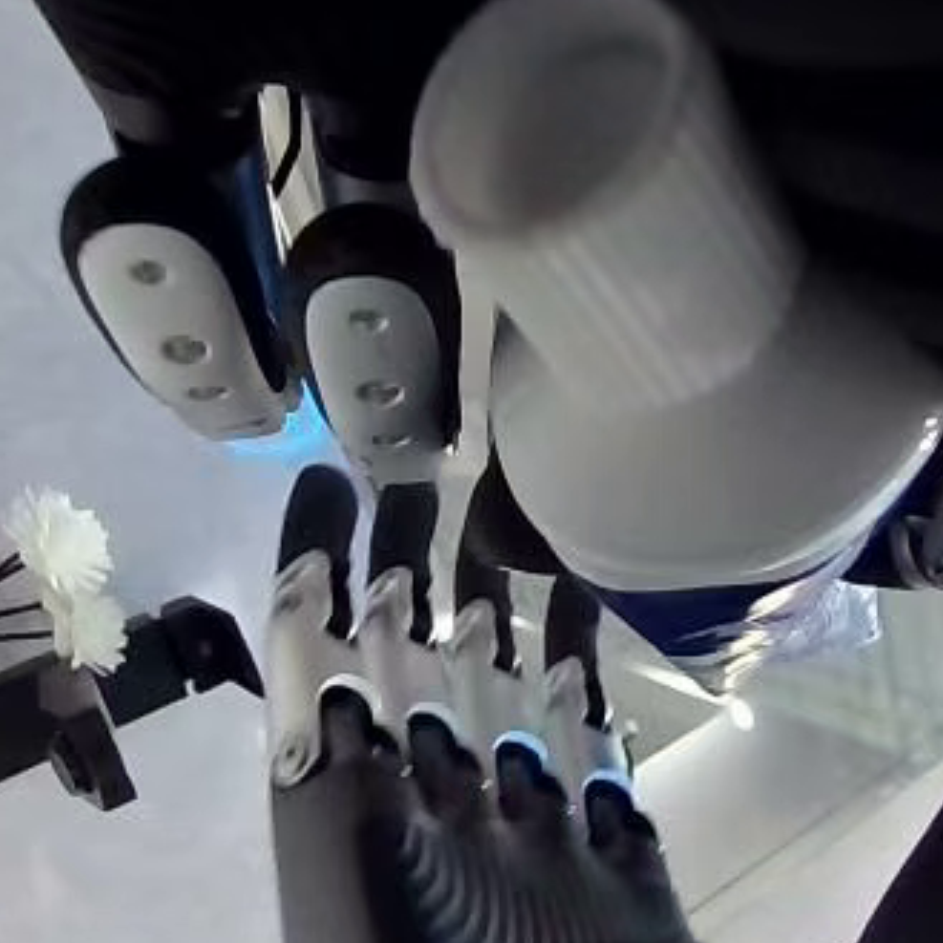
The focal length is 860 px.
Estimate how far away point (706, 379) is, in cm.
6.5
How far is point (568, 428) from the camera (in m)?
0.073
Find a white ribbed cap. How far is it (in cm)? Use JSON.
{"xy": [586, 176], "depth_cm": 5.3}
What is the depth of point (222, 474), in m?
0.450
